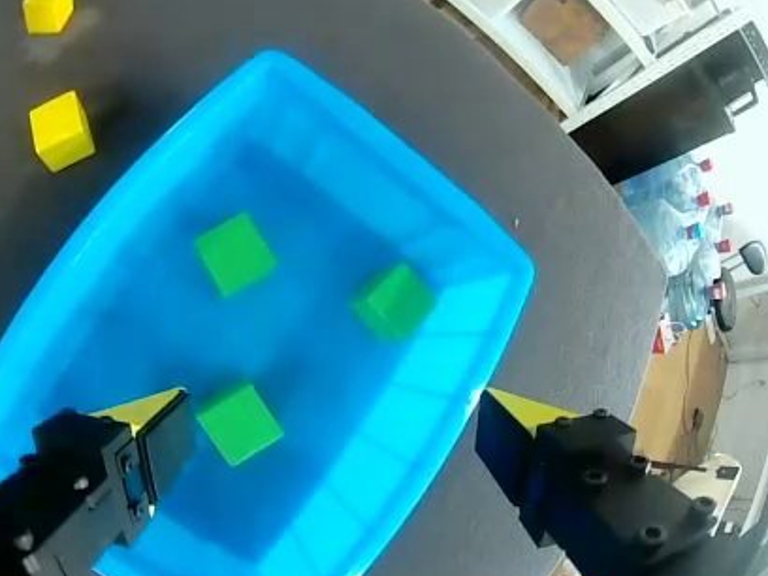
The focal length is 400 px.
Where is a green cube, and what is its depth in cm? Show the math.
Pixel: (234, 251)
Edges: (219, 226), (252, 283)
Size in the image = sqrt((252 - 219)^2 + (283 - 226)^2) = 66 px
Physical size: about 3.0 cm
Depth = focal length * physical size / size in the image = 400 * 3.0 / 66 = 18.2 cm
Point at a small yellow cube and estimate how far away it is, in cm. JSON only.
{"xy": [49, 16], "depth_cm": 17.5}
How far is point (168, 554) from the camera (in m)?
0.139
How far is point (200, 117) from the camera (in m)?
0.143
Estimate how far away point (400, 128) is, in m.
0.257
